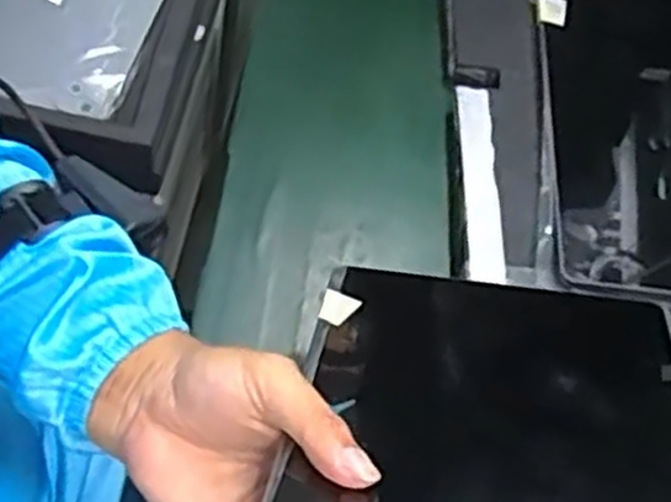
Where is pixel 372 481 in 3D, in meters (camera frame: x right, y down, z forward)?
(0.013, 0.088, 0.349)

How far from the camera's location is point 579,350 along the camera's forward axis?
0.437 m

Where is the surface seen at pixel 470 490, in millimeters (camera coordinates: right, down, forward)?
(51, 91, 352)

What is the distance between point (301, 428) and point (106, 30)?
0.446 m

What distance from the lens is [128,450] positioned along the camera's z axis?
400 mm

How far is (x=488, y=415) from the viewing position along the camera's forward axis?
39.3cm

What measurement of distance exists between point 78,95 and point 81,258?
29.0 cm

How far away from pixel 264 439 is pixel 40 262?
0.442 ft

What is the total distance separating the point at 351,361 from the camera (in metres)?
0.425

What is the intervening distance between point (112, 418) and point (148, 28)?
40.1 cm

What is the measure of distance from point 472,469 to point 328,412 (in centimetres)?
6.0

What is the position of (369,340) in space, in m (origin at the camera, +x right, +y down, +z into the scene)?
(0.016, 0.043, 0.440)

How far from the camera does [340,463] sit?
1.153ft

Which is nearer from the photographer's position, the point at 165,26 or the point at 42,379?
the point at 42,379

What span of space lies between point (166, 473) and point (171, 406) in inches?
1.14

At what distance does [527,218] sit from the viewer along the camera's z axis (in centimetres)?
56.5

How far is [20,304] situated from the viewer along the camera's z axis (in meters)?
0.426

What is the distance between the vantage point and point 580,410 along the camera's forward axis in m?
0.400

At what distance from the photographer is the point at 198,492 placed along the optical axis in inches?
15.20
